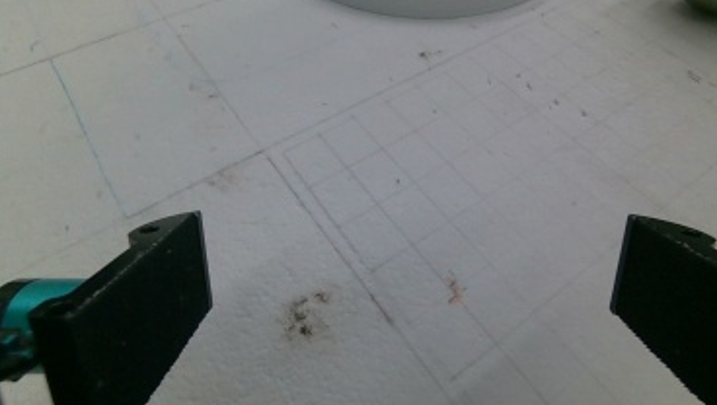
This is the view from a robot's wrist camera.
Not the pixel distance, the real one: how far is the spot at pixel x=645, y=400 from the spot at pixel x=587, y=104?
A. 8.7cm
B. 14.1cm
B
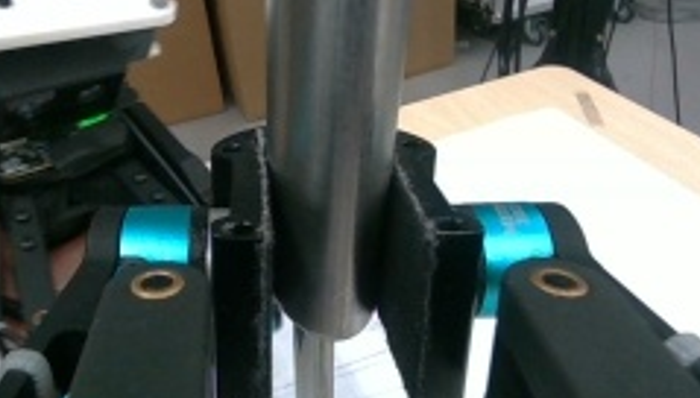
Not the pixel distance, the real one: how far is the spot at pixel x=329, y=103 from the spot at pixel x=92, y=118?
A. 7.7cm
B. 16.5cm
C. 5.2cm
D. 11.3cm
B
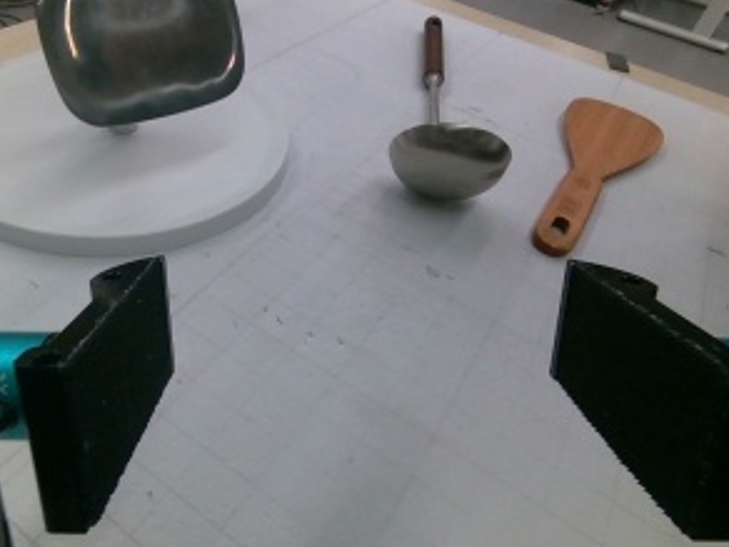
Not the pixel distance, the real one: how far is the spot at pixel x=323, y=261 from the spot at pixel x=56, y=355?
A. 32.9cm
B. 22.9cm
B
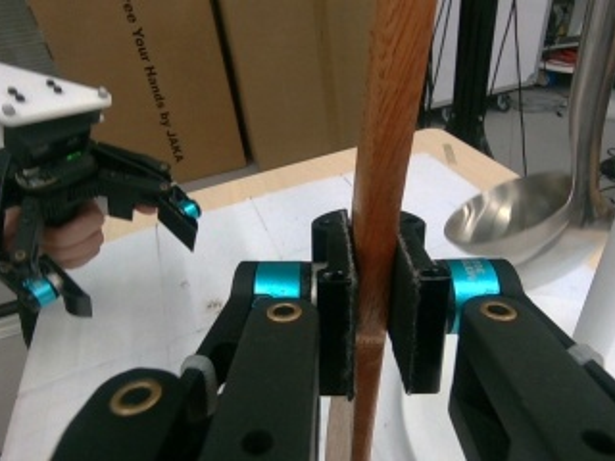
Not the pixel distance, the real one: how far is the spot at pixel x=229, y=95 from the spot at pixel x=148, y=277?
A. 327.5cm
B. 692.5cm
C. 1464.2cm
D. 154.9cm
D
